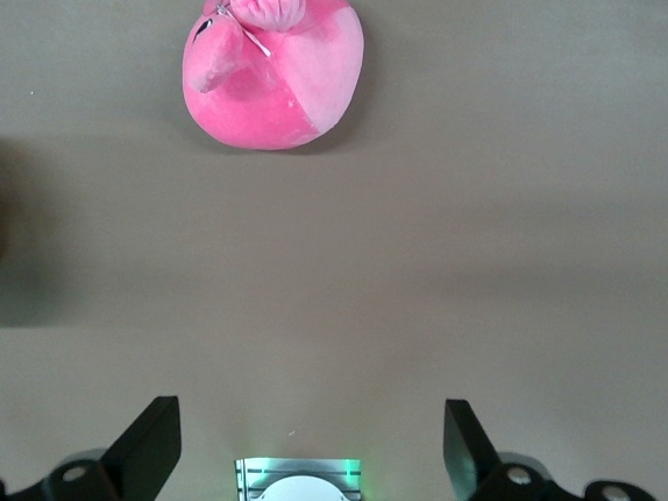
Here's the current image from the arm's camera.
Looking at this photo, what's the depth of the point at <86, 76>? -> 51.8 cm
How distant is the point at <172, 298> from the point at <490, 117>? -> 46.7 cm
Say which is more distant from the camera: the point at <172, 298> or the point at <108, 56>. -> The point at <172, 298>
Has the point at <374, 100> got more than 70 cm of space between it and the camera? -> No
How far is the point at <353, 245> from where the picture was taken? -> 58.0 cm
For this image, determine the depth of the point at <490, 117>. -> 52.3 cm
